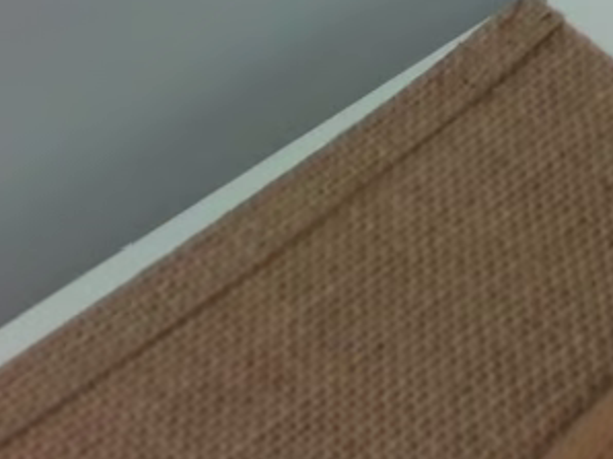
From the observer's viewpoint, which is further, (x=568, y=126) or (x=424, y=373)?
(x=568, y=126)

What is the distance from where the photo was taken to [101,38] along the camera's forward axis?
33.4 centimetres

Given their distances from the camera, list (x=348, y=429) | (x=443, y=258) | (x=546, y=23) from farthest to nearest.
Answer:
(x=546, y=23)
(x=443, y=258)
(x=348, y=429)

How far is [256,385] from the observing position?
0.259 m

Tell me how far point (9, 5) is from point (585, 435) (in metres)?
0.174

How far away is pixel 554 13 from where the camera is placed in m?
0.323

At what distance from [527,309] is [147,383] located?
0.082 metres

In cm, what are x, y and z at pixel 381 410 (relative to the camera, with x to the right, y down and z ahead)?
(1.5, 3.7, 25.4)

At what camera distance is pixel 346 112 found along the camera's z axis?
37.0 centimetres

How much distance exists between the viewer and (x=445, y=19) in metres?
0.423

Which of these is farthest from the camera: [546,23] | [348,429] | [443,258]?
[546,23]

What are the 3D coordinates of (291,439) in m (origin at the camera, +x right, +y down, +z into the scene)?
(-0.003, 0.042, 0.250)

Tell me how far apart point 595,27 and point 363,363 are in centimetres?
16.6

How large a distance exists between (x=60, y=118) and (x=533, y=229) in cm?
13.3

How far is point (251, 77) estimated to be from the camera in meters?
0.377

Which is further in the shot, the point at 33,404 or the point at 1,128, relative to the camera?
the point at 1,128

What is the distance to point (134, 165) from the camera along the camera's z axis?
0.362m

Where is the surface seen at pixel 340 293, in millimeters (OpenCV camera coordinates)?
(7, 14, 275)

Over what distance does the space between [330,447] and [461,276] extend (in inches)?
2.07

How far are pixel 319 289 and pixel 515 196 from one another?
5.2 cm

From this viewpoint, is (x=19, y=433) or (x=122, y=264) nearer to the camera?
(x=19, y=433)

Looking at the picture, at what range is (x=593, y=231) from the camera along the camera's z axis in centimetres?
28.4

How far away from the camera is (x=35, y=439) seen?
0.252 meters
